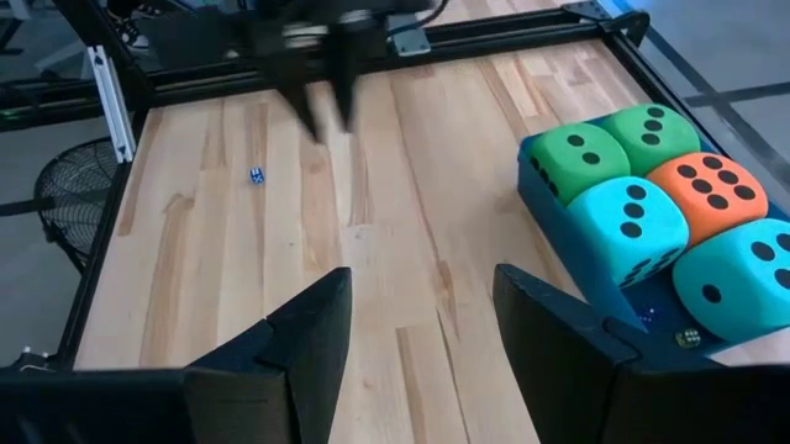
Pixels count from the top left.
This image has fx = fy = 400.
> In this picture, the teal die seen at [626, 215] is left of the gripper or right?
Right.
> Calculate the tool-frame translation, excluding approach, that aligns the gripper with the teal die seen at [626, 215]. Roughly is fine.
19 cm to the right; 6 cm down.
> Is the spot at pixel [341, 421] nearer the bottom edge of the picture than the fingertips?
Yes.
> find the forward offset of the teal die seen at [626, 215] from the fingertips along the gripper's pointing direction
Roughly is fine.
~24 cm.
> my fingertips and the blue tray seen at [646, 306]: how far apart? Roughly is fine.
~36 cm.
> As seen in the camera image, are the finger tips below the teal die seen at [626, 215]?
Yes.
